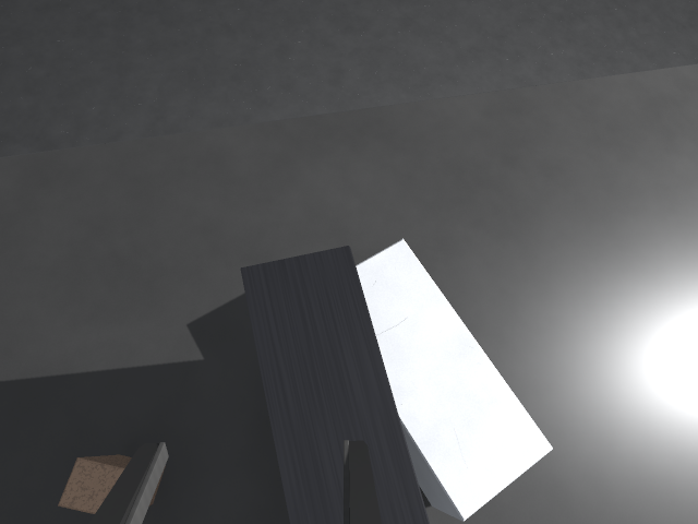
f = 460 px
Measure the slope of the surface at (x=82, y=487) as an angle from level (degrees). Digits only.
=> 0
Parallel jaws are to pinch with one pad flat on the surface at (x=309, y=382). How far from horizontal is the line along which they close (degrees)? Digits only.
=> 90
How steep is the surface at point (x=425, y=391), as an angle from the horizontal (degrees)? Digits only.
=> 0
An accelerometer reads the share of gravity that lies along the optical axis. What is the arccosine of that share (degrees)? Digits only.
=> 22
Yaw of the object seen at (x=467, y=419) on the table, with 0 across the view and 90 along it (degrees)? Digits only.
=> 58
